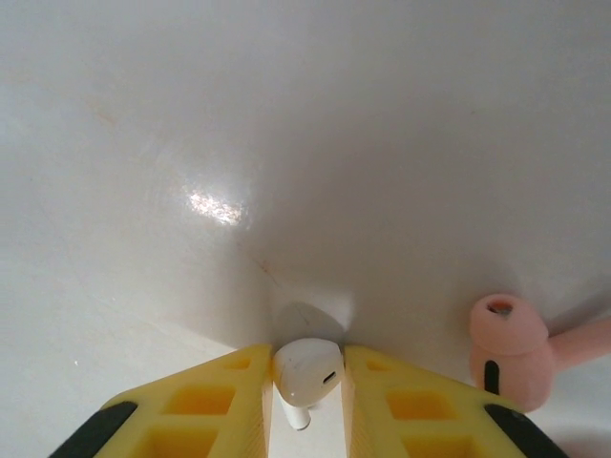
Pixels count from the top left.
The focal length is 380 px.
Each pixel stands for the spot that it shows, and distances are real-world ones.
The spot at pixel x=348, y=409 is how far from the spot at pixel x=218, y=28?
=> The spot at pixel x=218, y=28 and the spot at pixel x=348, y=409 are 79 millimeters apart.
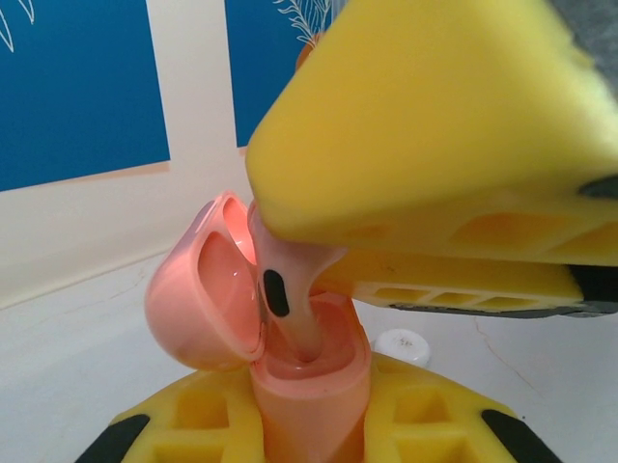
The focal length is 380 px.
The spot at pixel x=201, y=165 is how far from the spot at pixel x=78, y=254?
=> The spot at pixel x=78, y=254 and the spot at pixel x=201, y=165 are 221 millimeters apart.
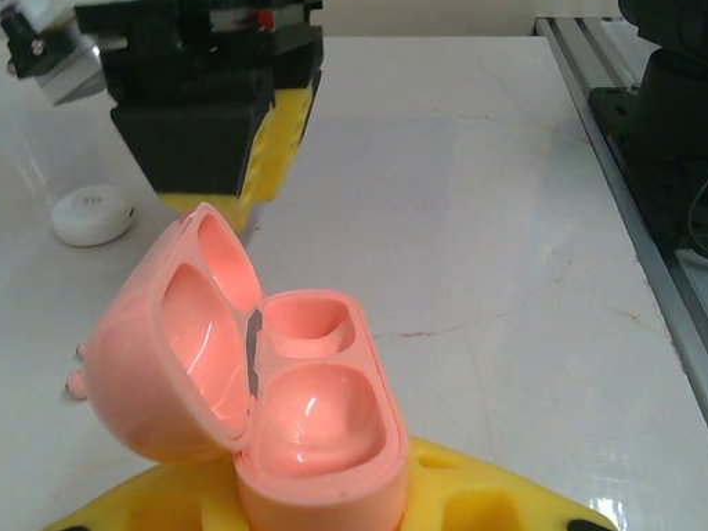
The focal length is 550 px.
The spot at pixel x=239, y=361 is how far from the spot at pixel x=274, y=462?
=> The spot at pixel x=274, y=462 and the spot at pixel x=239, y=361 are 16 millimeters apart.
